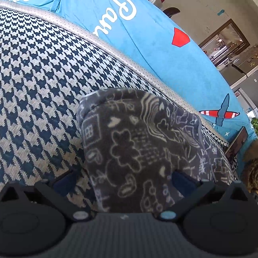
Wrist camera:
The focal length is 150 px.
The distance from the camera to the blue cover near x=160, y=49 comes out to 350 mm.
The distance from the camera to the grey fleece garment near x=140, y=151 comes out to 133 mm.
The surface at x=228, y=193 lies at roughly 67 mm from the camera.
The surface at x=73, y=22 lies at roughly 285 mm from the camera.
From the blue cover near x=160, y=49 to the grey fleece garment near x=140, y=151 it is 327 mm.
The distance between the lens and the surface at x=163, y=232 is 48 mm.
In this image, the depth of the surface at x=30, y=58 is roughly 179 mm.
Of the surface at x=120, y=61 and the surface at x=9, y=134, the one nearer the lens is the surface at x=9, y=134.
